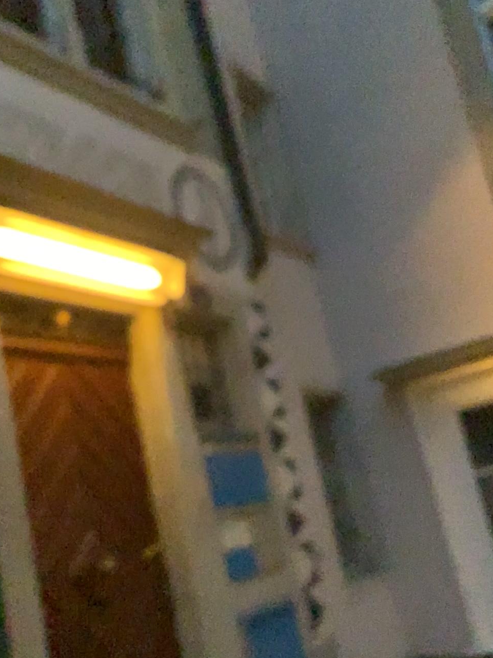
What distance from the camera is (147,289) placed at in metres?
4.61

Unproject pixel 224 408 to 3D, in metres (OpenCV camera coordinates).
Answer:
(-0.13, 0.48, 4.96)

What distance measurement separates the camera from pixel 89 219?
4.18 metres

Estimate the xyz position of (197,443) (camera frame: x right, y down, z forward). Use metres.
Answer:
(-0.27, 0.64, 4.60)

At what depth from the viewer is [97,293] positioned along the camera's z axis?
167 inches

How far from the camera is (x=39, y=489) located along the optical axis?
12.4ft

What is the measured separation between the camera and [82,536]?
389 cm

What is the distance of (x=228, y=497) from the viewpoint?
15.6 feet

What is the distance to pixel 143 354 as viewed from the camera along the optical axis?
178 inches

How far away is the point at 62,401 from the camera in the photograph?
4065 mm

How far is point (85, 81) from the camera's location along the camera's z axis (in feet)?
15.8

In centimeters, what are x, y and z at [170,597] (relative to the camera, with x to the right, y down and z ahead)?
(-39, 138, 420)
